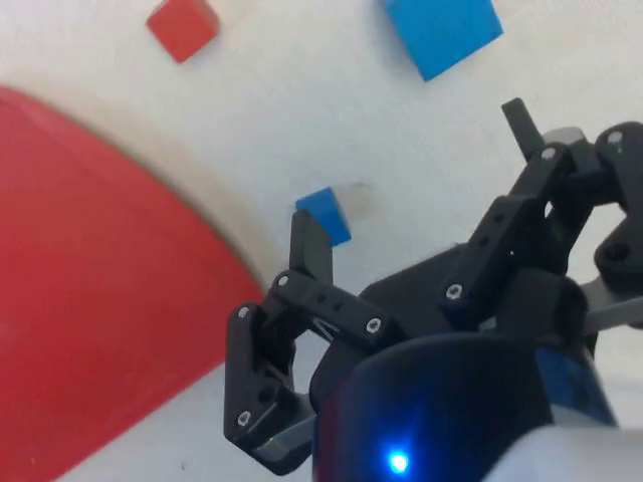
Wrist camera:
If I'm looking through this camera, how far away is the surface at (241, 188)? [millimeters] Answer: Maybe 429 mm.
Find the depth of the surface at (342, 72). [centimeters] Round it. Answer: It's 39 cm away.
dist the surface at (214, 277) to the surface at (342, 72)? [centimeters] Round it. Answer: Somewhere around 18 cm.
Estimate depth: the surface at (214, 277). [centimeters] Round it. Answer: 47 cm.
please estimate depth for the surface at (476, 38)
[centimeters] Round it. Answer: Close to 33 cm.
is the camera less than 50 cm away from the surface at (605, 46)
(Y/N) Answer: Y
